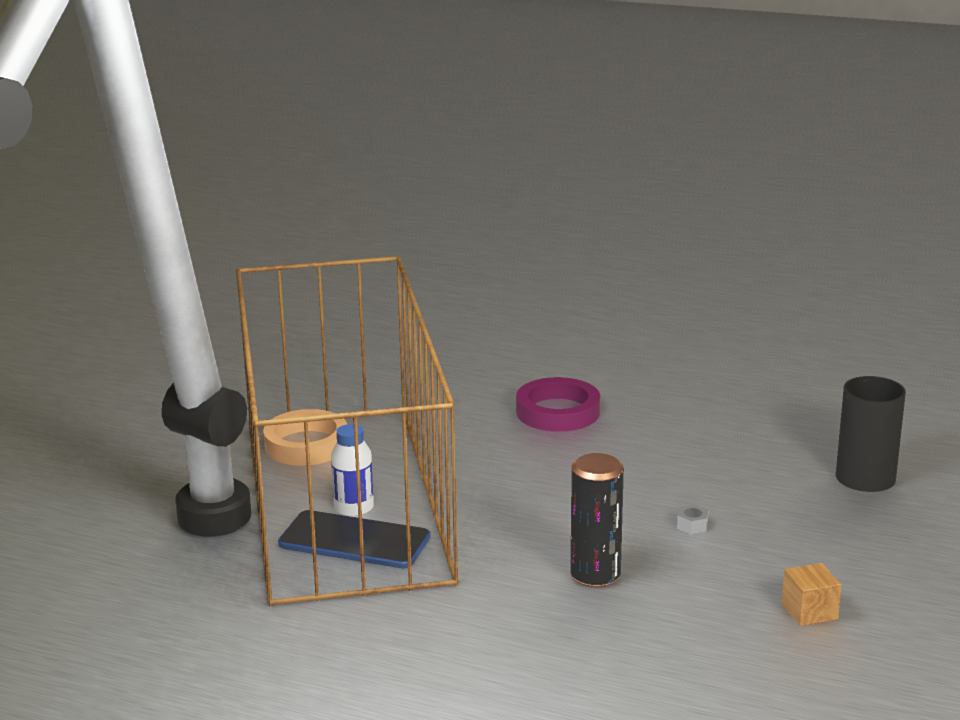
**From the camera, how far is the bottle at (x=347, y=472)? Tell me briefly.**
I'd say 1.77 m.

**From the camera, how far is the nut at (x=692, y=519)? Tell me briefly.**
I'd say 1.75 m.

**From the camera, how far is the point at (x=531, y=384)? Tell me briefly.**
I'd say 2.04 m.

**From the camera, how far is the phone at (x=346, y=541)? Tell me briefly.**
I'd say 1.73 m.

